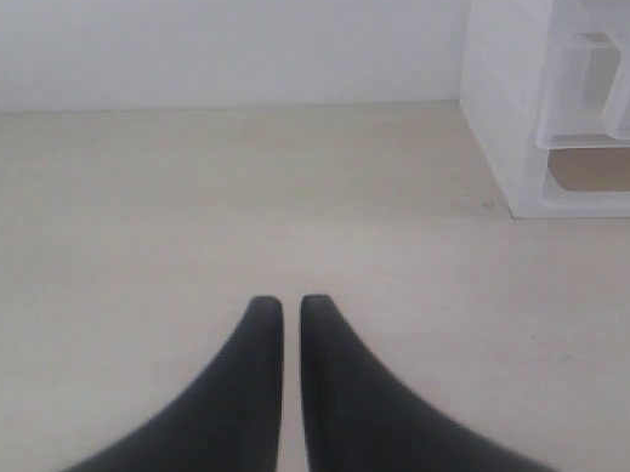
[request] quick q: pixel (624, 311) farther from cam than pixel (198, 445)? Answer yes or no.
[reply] Yes.
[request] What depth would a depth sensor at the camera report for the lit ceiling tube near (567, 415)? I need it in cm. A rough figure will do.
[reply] No lit ceiling tube in this image.
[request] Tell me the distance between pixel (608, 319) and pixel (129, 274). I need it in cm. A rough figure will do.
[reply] 29
